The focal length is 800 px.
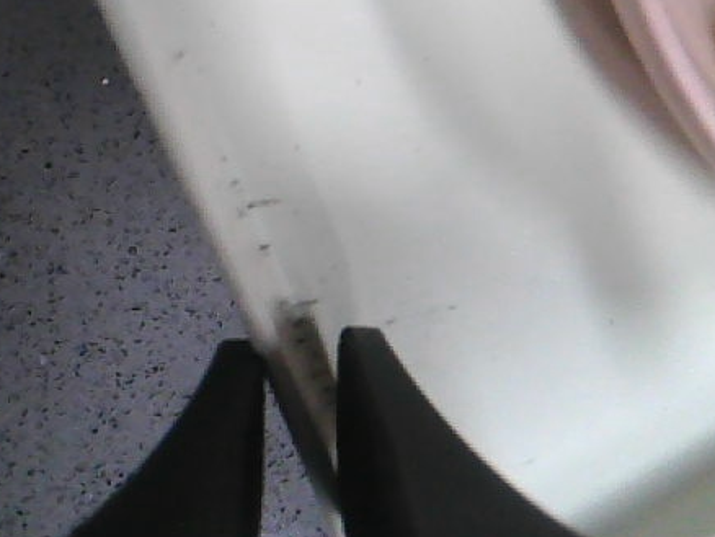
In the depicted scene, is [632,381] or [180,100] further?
[632,381]

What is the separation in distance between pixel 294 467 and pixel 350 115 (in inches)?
6.64

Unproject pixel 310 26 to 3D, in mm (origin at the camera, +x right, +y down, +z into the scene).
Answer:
(-7, -39, 128)

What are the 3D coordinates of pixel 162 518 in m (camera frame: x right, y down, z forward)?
(-0.017, 0.022, 0.073)

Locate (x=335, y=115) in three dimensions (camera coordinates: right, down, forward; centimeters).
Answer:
(-0.4, -2.5, 13.2)

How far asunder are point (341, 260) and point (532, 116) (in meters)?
0.041

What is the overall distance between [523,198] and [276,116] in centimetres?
4.5

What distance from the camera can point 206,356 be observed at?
272 millimetres

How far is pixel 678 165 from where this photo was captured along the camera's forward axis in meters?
0.144

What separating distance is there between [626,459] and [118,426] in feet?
0.559

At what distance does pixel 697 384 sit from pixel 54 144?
0.673 ft

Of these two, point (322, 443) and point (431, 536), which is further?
point (322, 443)

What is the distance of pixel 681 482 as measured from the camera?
0.153 meters

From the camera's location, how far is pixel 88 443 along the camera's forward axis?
0.864 feet

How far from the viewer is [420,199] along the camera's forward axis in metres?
0.137

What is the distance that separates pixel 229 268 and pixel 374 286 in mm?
25

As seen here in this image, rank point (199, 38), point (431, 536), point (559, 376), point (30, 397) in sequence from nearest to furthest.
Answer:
point (431, 536) < point (199, 38) < point (559, 376) < point (30, 397)

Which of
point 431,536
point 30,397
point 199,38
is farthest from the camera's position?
point 30,397

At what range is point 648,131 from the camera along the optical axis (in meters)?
0.142

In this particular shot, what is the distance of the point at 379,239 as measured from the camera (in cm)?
13.7

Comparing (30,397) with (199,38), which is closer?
(199,38)

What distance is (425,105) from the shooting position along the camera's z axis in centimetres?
13.4

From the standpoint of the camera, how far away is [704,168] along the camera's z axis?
14.6 cm
